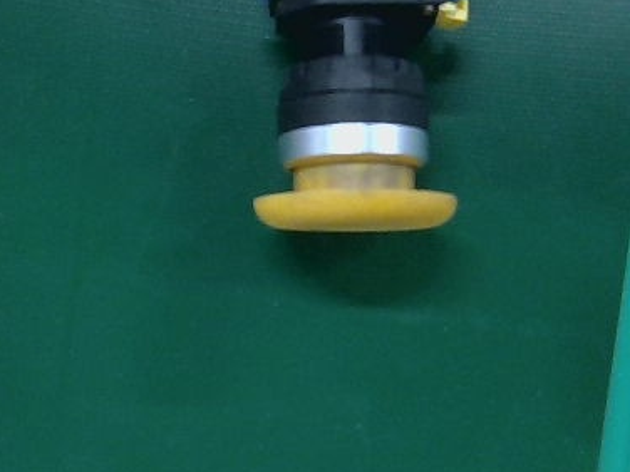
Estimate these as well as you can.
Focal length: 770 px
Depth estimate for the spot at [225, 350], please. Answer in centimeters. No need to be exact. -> Roughly 17 centimeters.
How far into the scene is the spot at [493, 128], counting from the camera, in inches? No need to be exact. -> Somewhere near 7 inches.
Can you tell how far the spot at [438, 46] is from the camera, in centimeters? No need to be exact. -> Estimated at 17 centimeters.
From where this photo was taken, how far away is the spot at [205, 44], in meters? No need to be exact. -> 0.17 meters.
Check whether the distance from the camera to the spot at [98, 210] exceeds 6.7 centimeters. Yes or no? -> yes
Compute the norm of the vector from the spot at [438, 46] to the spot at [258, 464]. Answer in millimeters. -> ~99 millimeters
